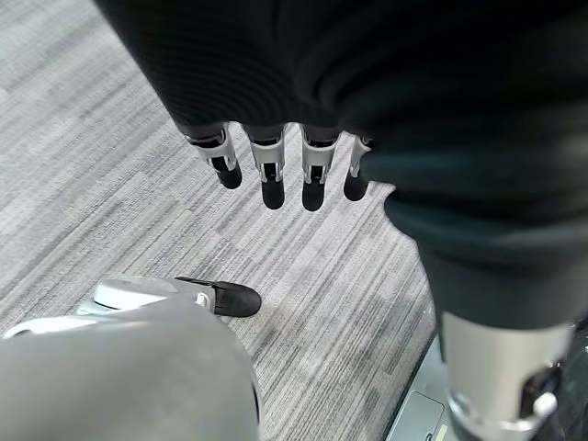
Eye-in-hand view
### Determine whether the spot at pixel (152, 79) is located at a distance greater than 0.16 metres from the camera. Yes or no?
No.

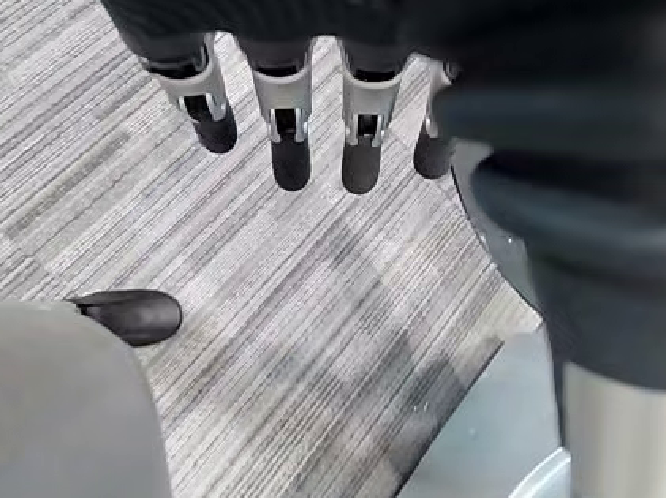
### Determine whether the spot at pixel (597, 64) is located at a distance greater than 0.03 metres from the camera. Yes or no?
Yes.

